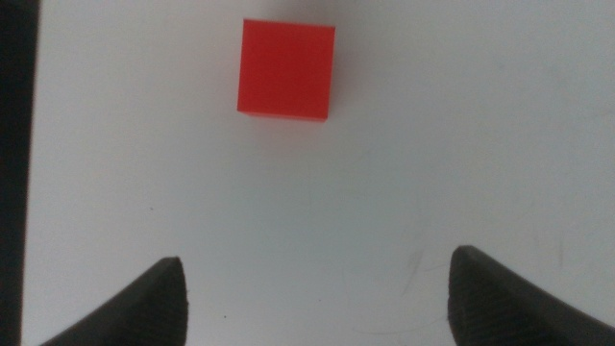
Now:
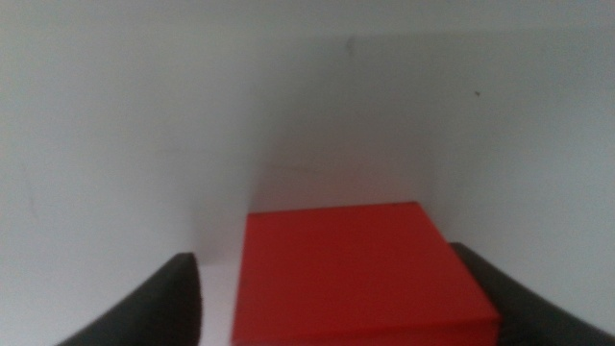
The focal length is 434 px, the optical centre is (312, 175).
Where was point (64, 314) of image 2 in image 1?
[161, 92]
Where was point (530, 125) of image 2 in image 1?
[380, 33]
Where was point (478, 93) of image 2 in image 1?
[355, 14]
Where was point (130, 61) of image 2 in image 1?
out of view
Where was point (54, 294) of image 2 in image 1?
[160, 81]
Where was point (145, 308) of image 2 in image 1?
on the gripper
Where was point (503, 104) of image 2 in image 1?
[366, 21]
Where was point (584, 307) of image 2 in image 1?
[414, 137]
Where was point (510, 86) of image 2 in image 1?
[369, 13]
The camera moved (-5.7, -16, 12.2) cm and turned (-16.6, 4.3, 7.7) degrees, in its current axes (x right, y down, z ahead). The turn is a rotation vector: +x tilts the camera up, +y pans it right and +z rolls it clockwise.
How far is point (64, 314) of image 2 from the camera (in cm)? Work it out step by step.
In image 1: (161, 92)
Lens distortion: small
Without the rotation = (161, 92) rotated by (16.6, -4.3, -7.7) degrees = (85, -28)
Disparity in y = -28 - 314 = -342 px
Pixels from centre = -28 - 175 = -203 px
Depth = (focal length · move down - pixels from centre · move ahead) / disparity = (434 · (-16) - (-203) · 12.2) / (-342) = (-6944 - (-2476.6)) / (-342) = -4467.4 / (-342) = 13.1 cm
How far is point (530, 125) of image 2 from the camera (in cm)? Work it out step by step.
In image 1: (380, 33)
Lens distortion: small
Without the rotation = (380, 33) rotated by (16.6, -4.3, -7.7) degrees = (323, -131)
Disparity in y = -131 - 125 = -256 px
Pixels from centre = -131 - 175 = -306 px
Depth = (focal length · move down - pixels from centre · move ahead) / disparity = (434 · (-16) - (-306) · 12.2) / (-256) = (-6944 - (-3733.2)) / (-256) = -3210.8 / (-256) = 12.5 cm
